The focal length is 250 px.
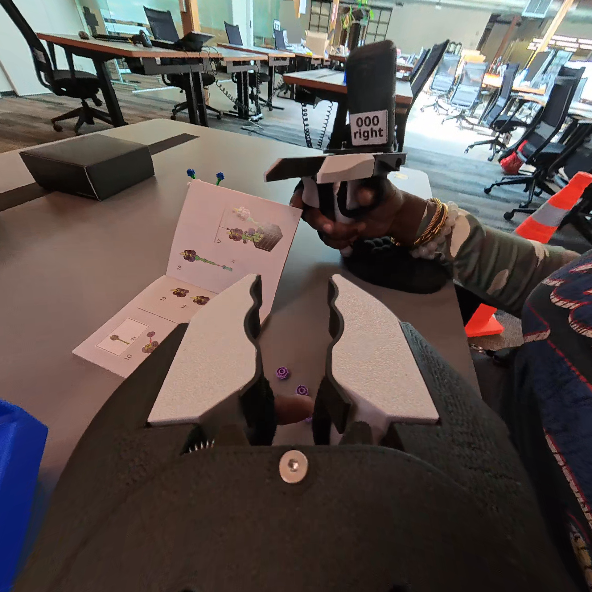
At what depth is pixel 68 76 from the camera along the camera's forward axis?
224.7cm

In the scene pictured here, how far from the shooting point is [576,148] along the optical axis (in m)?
1.881

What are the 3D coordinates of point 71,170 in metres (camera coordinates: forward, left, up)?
(0.324, 0.294, 0.164)

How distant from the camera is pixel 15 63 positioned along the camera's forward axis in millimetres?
3213

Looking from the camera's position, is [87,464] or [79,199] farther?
[79,199]

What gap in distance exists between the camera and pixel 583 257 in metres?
0.229

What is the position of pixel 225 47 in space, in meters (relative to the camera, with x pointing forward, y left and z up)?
(3.419, 0.970, 3.427)

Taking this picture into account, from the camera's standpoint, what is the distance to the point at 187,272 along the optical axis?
250mm

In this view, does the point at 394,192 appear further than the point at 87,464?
Yes

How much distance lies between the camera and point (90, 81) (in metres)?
2.265

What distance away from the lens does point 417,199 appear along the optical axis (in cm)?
27.8

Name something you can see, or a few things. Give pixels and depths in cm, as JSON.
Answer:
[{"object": "grey table", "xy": [80, 256], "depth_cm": 26.8}, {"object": "paper booklet", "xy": [230, 243], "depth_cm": 24.0}]

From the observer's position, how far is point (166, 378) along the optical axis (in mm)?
72

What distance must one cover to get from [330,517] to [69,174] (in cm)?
46.5

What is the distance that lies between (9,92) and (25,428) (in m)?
5.535

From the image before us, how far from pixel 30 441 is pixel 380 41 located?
1.200ft

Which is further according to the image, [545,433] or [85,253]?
[85,253]

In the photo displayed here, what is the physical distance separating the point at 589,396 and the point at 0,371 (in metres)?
0.403
